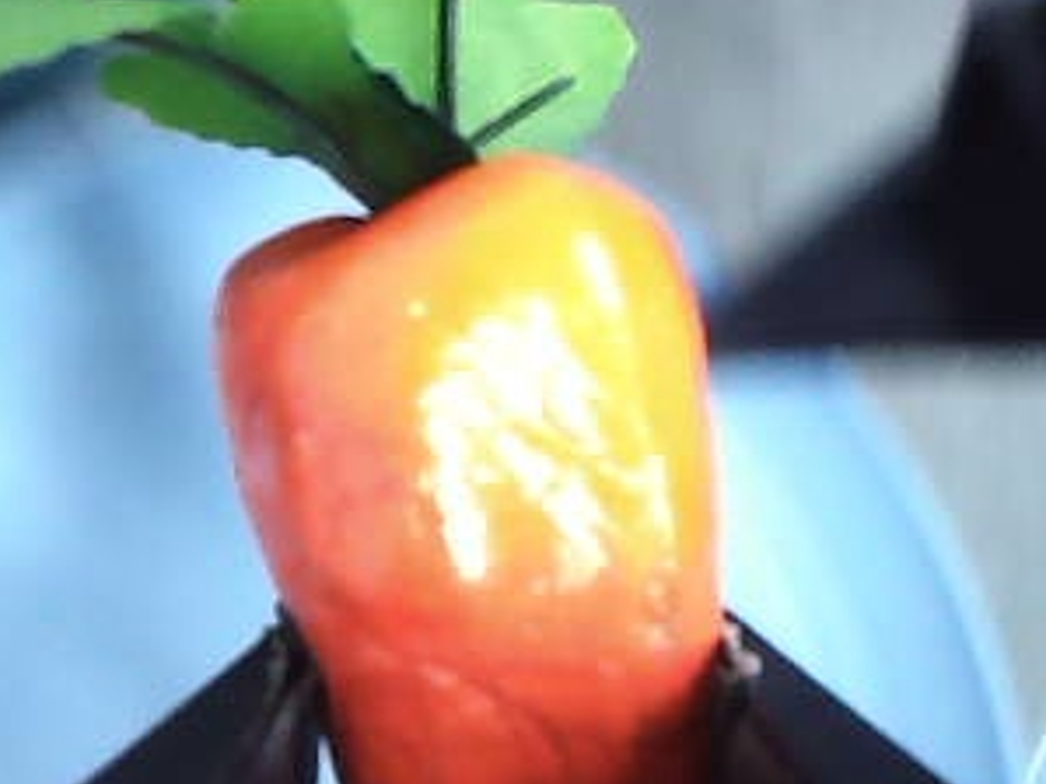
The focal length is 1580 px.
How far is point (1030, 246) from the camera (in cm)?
25.4
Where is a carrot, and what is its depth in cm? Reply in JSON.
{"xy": [460, 376], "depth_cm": 10.9}
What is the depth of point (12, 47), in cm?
12.1
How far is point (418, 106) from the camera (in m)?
0.120
